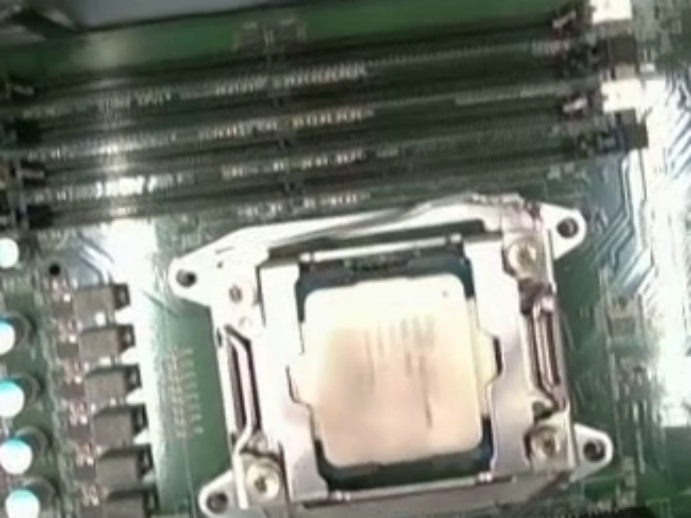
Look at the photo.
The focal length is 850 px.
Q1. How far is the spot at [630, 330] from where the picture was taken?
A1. 8.2 inches

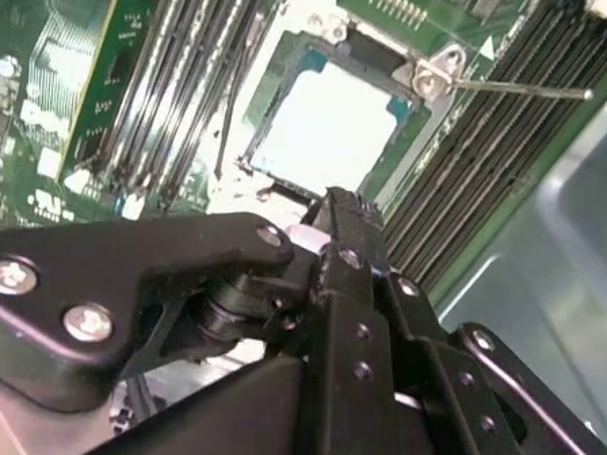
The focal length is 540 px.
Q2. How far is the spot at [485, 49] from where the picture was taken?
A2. 8.0 inches

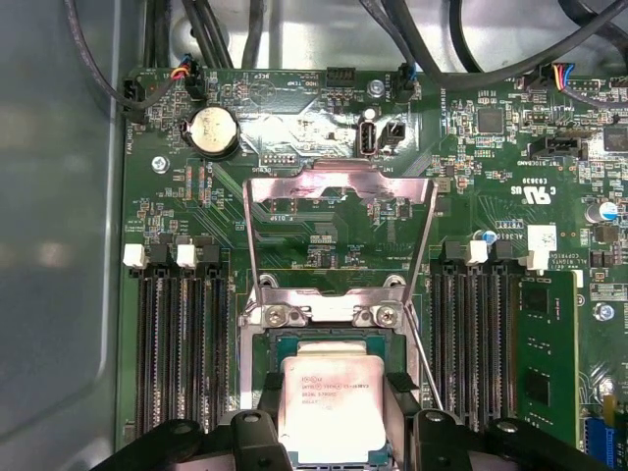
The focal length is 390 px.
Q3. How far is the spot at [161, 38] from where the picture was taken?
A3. 7.4 inches

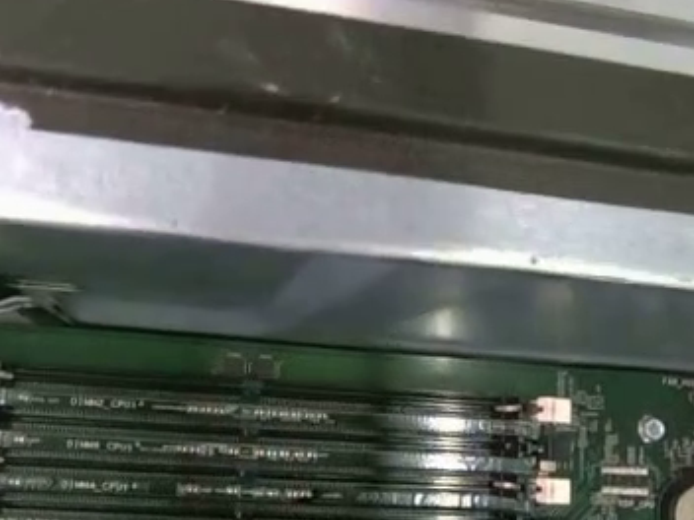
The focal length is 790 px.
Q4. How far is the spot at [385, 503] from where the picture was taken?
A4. 8.1 inches

